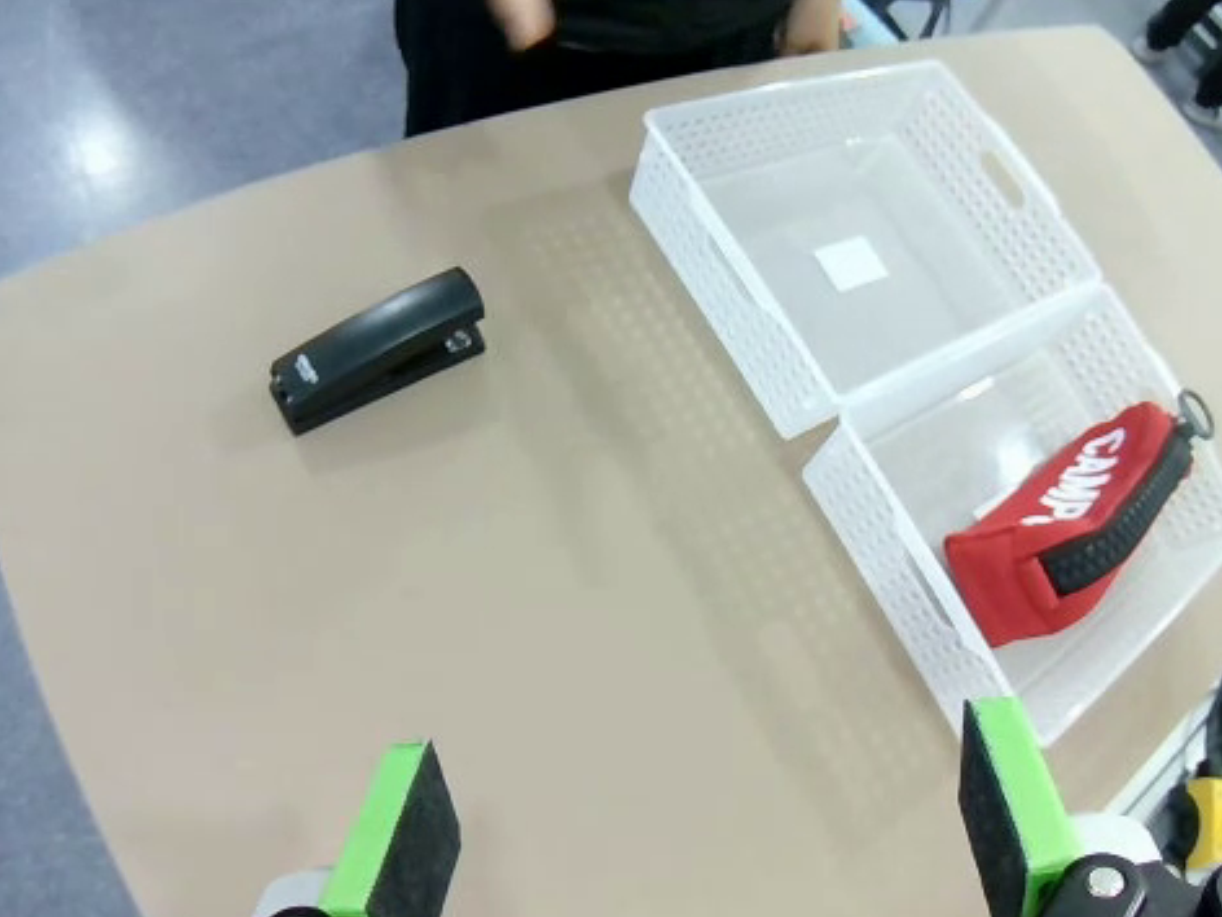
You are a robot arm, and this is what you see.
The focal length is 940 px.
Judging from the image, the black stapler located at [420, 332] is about 4.6 inches long.
